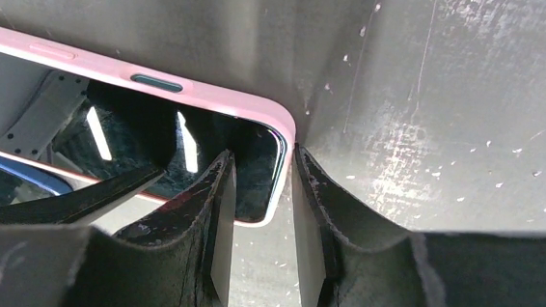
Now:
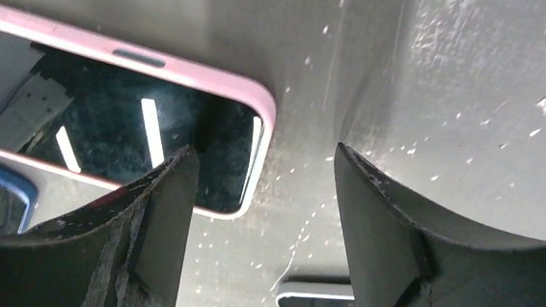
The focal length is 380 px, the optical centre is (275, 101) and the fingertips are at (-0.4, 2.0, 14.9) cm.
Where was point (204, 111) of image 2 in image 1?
[224, 132]
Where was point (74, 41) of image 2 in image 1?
[92, 68]
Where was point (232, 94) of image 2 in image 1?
[249, 115]
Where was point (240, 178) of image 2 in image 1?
[263, 191]
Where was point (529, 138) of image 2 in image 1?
out of view
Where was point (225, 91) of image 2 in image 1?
[242, 113]
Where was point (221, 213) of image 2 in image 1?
[246, 222]
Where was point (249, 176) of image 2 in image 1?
[271, 189]
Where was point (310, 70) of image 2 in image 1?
[330, 96]
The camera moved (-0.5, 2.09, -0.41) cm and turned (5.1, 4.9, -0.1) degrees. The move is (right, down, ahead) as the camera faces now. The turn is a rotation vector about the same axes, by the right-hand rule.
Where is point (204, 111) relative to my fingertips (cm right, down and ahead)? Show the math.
Same point in image 1: (224, 132)
Lens distortion: small
Without the rotation = (224, 132) rotated by (-5.1, -4.9, 0.1) degrees = (190, 167)
Parallax in y = 167 - 111 = 56 px
Pixels from centre = 167 - 101 = 66 px
Depth = (focal length × move down - pixels from centre × move ahead) / parallax = (380 × 2.09 - 66 × (-0.41)) / 56 = (794.2 - (-27.06)) / 56 = 821.26 / 56 = 14.7 cm
Right of the camera = (x - centre x) × depth / focal length = (204 - 275) × 14.7 / 380 = -2.7 cm
Down from the camera = (y - centre y) × depth / focal length = (111 - 101) × 14.7 / 380 = 0.4 cm
Offset = (right, down, depth) - fingertips = (-2.7, 0.4, 14.7) - (-0.4, 2.0, 14.9) = (-2.3, -1.6, -0.2) cm
Between the fingers? maybe
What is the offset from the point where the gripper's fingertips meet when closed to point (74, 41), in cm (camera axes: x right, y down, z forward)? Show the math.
Same point in image 1: (92, 68)
Lens distortion: small
Without the rotation = (92, 68) rotated by (-5.1, -4.9, 0.1) degrees = (51, 101)
Parallax in y = 101 - 41 = 60 px
Pixels from centre = 101 - 101 = 0 px
Depth = (focal length × move down - pixels from centre × move ahead) / parallax = (380 × 2.09 - 0 × (-0.41)) / 60 = (794.2 - 0) / 60 = 794.2 / 60 = 13.2 cm
Right of the camera = (x - centre x) × depth / focal length = (74 - 275) × 13.2 / 380 = -7.0 cm
Down from the camera = (y - centre y) × depth / focal length = (41 - 101) × 13.2 / 380 = -2.1 cm
Offset = (right, down, depth) - fingertips = (-7.0, -2.1, 13.2) - (-0.4, 2.0, 14.9) = (-6.6, -4.1, -1.7) cm
Between the fingers? no
